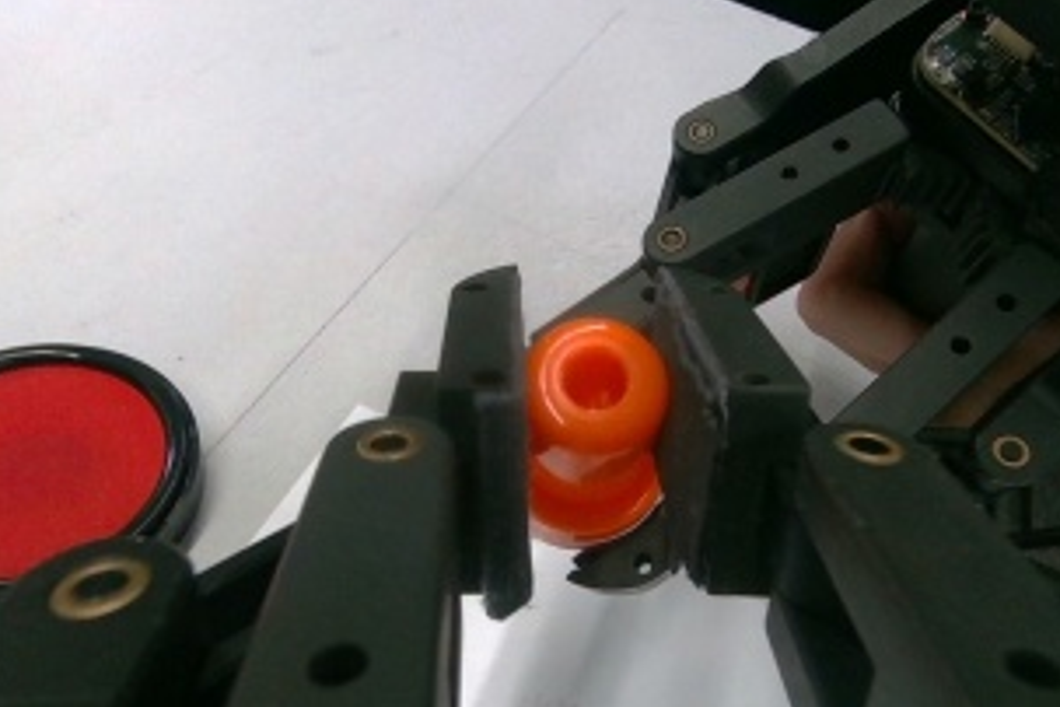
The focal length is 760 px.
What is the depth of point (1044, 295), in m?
0.12
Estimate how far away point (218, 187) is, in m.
0.25
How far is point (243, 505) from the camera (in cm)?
18.4
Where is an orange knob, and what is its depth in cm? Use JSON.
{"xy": [592, 372], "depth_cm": 10.1}
